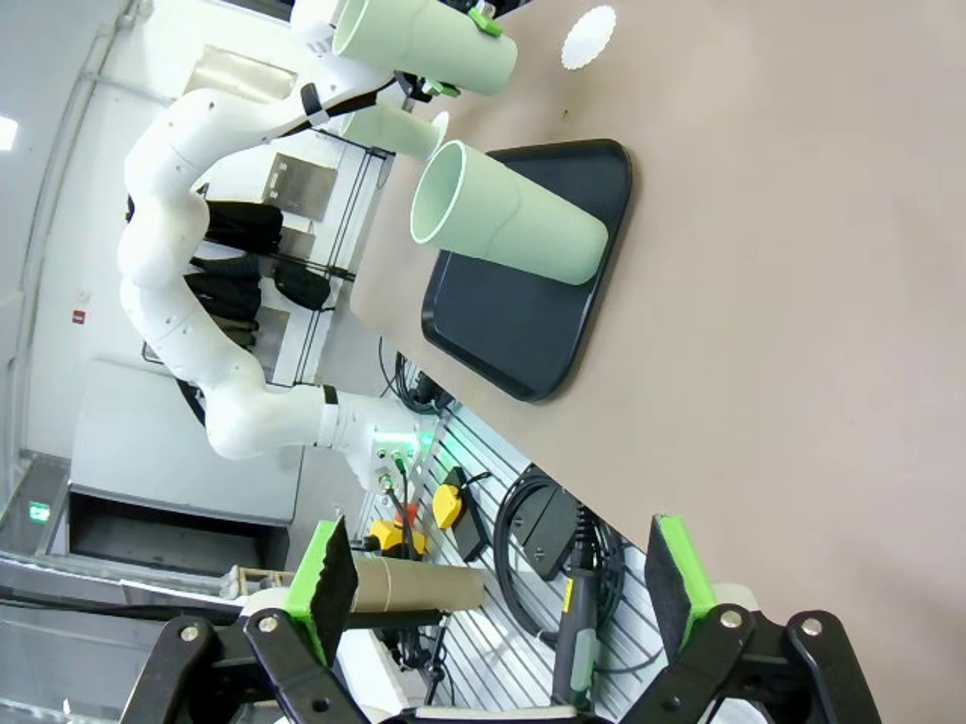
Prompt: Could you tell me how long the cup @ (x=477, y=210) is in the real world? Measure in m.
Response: That's around 0.168 m.

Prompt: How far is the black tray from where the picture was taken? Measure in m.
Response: Estimated at 0.579 m.

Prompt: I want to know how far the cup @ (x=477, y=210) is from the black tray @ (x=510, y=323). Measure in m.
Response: Around 0.202 m, point to point.

